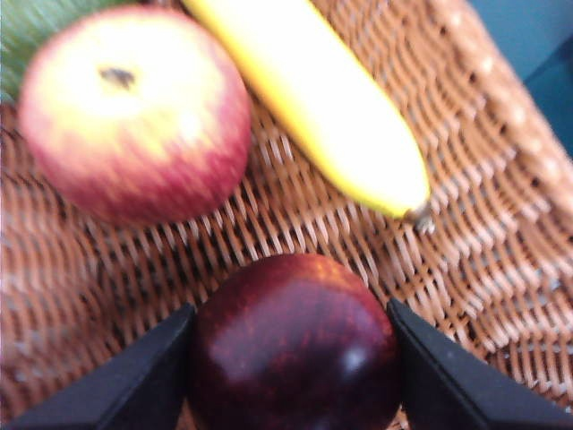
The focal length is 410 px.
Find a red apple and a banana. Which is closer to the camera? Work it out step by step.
Red apple: at (135, 111), depth ≈ 11.2 cm
Banana: at (313, 102), depth ≈ 14.6 cm
Compare the depths: 11.2 < 14.6
Answer: red apple
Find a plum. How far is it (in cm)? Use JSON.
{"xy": [295, 344], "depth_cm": 9.6}
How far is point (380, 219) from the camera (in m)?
0.177
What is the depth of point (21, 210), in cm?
14.6
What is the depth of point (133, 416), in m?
0.084
